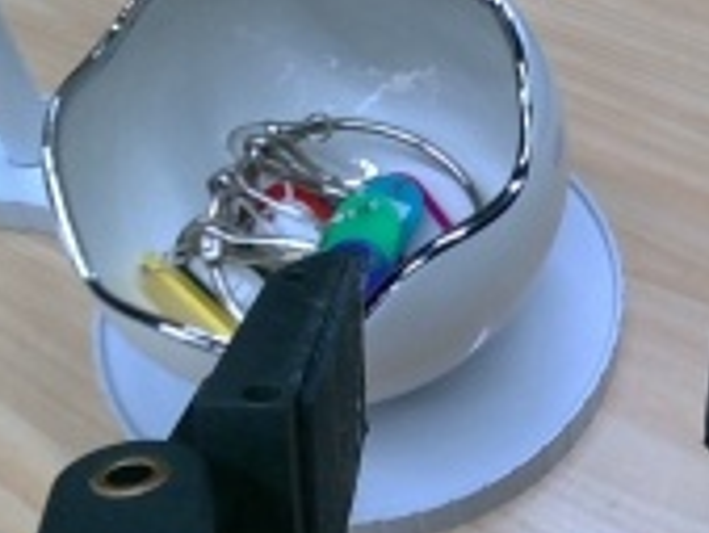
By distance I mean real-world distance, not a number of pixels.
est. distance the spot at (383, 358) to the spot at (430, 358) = 1.5 cm
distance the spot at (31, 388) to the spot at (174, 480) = 25.2 cm
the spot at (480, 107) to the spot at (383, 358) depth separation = 6.6 cm
